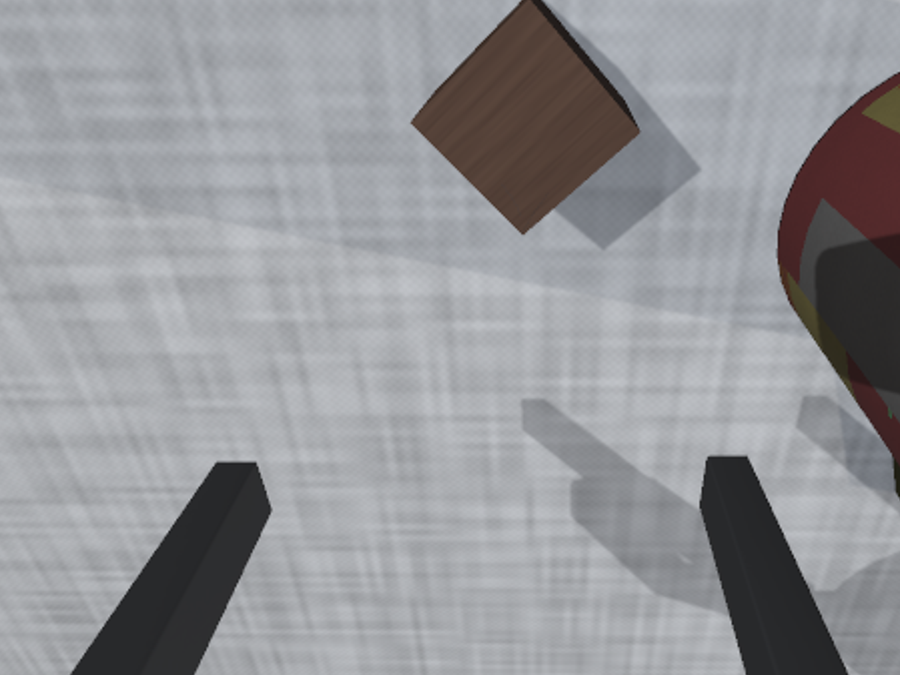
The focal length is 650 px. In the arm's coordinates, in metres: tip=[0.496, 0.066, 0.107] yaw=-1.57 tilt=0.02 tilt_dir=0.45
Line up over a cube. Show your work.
Cube: at (528, 115)
Spot straight below the gripper: (507, 284)
Gap right in the image ≈ 0.007 m
Gap up in the image ≈ 0.046 m
Image right, in the arm's axes = (cos(yaw), sin(yaw)) = (cos(-1.57), sin(-1.57)) = (0.001, -1.000)
Image up, in the arm's axes = (-sin(yaw), cos(yaw)) = (1.000, 0.001)
Move = gap right * image right + gap up * image up = 0.007 * (0.001, -1.000) + 0.046 * (1.000, 0.001) = (0.046, -0.007) m
Goal = tip + move = (0.496, 0.066) + (0.046, -0.007) = (0.542, 0.059) m
Length of the move = sqrt(0.046^2 + (-0.007)^2) = 0.047 m
Lined up before moving (within 0.02 m)? 0.047 >= 0.02, so no
